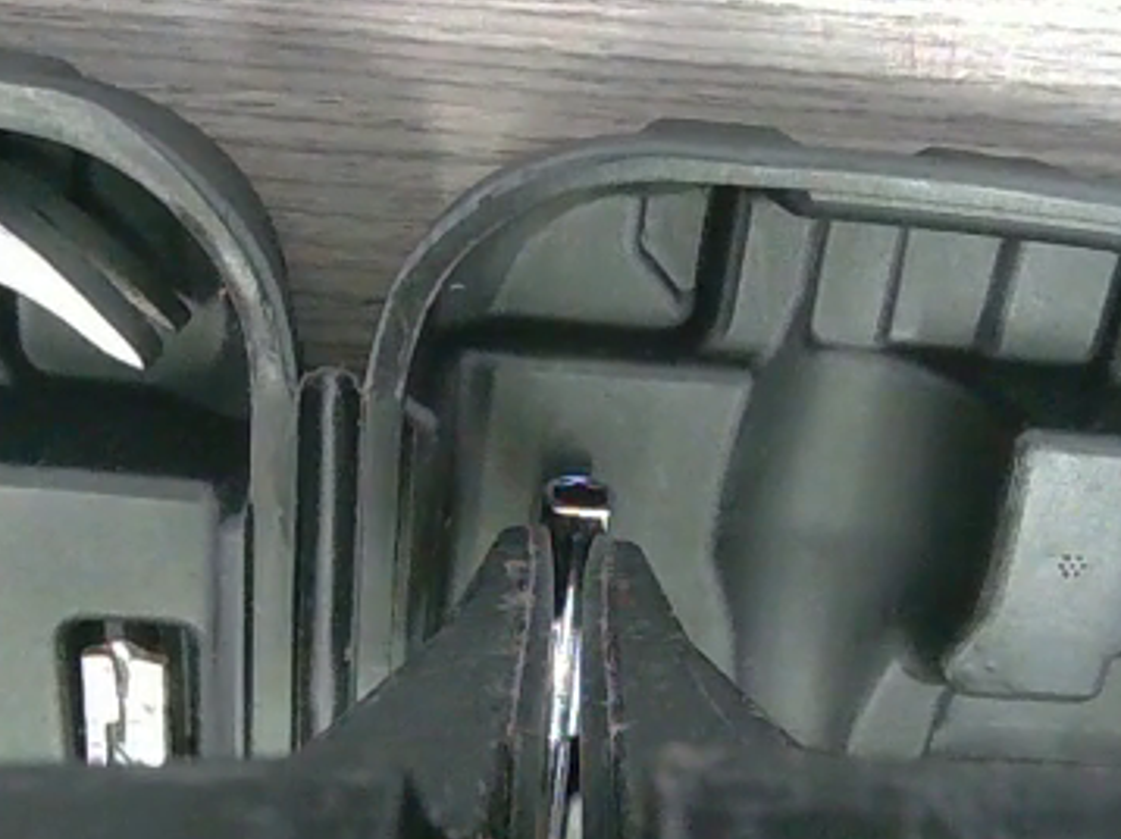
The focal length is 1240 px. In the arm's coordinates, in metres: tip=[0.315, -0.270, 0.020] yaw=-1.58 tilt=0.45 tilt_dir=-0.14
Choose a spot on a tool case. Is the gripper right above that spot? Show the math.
Tool case: at (1022, 464)
Where the gripper would land: (554, 485)
Offset right in the image ≈ 0.053 m
Offset up in the image ≈ 0.015 m
Image right, in the arm's axes = (cos(yaw), sin(yaw)) = (cos(-1.58), sin(-1.58)) = (-0.009, -1.000)
Image up, in the arm's axes = (-sin(yaw), cos(yaw)) = (1.000, -0.009)
Move = offset right × image right + offset up × image up = 0.053 × (-0.009, -1.000) + 0.015 × (1.000, -0.009) = (0.015, -0.053) m
Goal = tip + move = (0.315, -0.270) + (0.015, -0.053) = (0.330, -0.323) m
Length of the move = √(0.015² + (-0.053)²) = 0.055 m
Lined up (within 0.02 m)? 0.055 ≥ 0.02, so no
